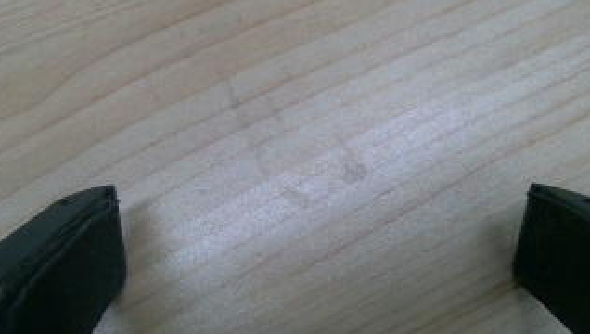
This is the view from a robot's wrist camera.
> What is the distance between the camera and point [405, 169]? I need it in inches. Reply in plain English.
Along the camera's viewing axis, point [405, 169] is 4.3 inches out.
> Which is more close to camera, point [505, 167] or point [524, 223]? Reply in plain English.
The nearer to the camera, of point [505, 167] and point [524, 223], is point [524, 223].
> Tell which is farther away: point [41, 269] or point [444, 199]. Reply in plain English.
Ranking point [41, 269] and point [444, 199] by depth, the farther comes out as point [444, 199].
